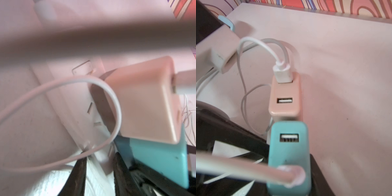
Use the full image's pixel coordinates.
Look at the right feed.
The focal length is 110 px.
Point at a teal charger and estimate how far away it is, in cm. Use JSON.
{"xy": [288, 152], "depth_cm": 7.2}
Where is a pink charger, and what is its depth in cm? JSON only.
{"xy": [284, 98], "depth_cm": 9.2}
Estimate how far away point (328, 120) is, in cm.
14.2
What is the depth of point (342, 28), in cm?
21.2
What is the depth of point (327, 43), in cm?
20.6
